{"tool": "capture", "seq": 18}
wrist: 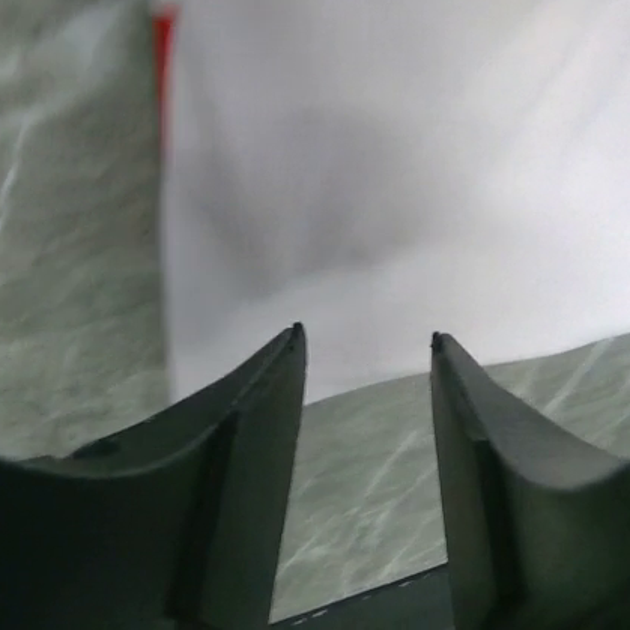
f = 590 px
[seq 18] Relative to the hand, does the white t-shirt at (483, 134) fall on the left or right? Right
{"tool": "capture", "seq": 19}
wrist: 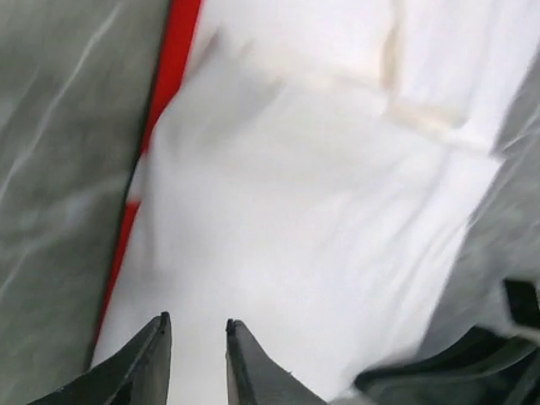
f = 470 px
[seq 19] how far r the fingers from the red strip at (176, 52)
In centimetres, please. 10.8 centimetres
